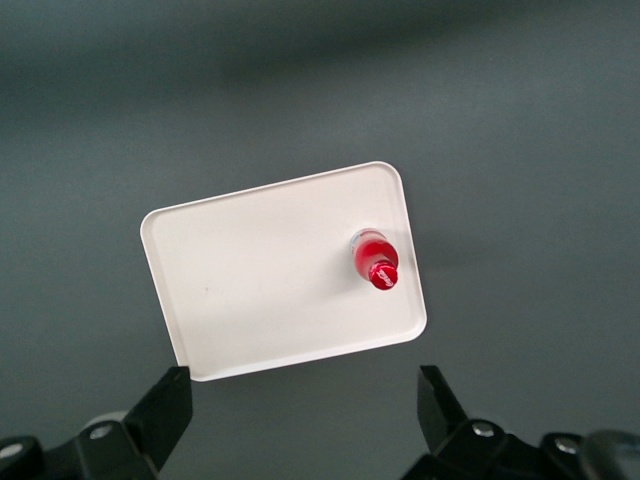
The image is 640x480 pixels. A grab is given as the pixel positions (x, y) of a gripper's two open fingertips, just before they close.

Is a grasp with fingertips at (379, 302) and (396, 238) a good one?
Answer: Yes

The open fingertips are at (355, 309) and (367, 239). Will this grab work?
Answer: No

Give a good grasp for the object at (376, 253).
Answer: [[369, 303], [379, 232]]

